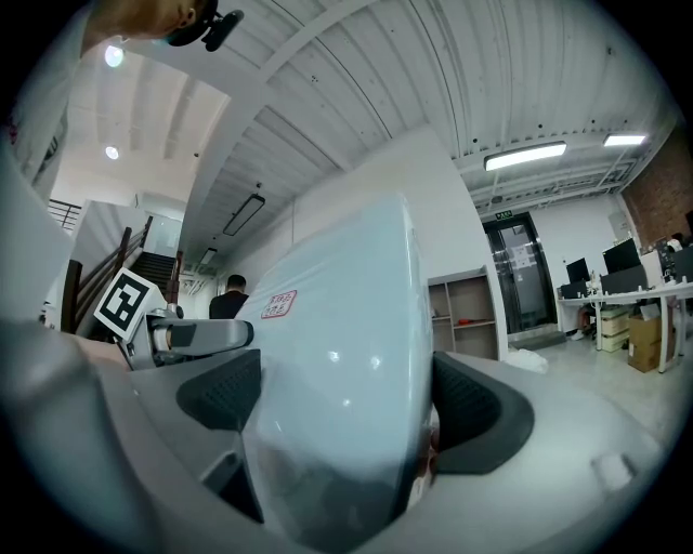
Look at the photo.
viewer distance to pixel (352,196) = 1.64m
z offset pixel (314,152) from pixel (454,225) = 0.57m
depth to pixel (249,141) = 1.30m
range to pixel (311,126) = 1.12m
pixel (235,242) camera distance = 3.30m
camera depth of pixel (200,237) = 2.82m
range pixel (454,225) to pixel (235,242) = 4.05m
